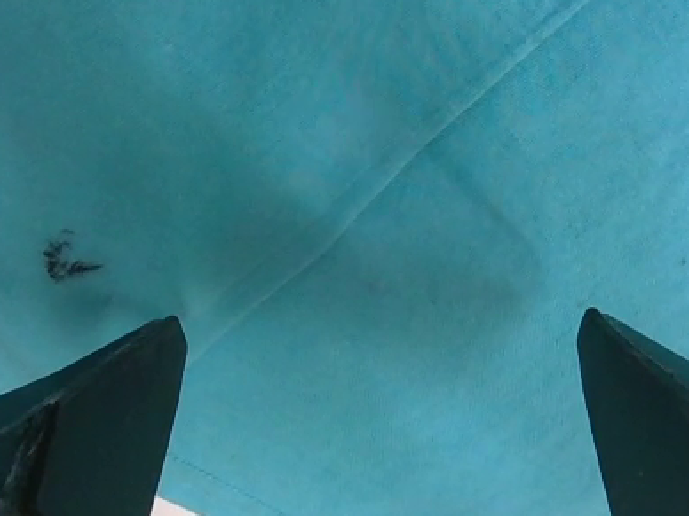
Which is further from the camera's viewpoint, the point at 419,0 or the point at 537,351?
the point at 537,351

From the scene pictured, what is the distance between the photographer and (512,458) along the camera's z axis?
197 millimetres

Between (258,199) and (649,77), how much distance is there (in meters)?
0.083

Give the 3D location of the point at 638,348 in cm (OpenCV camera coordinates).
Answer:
(5.1, 1.6, 11.7)

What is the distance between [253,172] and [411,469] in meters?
0.102

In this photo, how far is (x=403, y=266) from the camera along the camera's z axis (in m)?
0.158

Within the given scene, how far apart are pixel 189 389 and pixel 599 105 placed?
4.62 inches

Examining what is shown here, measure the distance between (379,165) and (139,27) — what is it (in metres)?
0.052

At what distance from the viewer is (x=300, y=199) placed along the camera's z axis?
14.7cm

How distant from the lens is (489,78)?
133mm

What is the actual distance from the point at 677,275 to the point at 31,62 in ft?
0.481

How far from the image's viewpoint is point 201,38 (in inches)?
5.02

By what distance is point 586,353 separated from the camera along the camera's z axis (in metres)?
0.143

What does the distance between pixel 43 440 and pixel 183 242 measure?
0.066 meters

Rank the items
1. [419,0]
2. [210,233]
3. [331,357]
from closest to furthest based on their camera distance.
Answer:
1. [419,0]
2. [210,233]
3. [331,357]

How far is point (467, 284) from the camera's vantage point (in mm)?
162

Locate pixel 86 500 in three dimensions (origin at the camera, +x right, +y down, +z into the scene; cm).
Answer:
(-3.8, 3.6, 10.4)

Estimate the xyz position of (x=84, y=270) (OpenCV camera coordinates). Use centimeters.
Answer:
(-5.7, 0.3, 15.5)

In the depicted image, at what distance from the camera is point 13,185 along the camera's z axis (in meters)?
0.143

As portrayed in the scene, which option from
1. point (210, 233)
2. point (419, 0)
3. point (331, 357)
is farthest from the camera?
point (331, 357)

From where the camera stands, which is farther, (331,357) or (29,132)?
(331,357)

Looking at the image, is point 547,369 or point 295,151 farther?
point 547,369

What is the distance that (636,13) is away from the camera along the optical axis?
4.98 inches
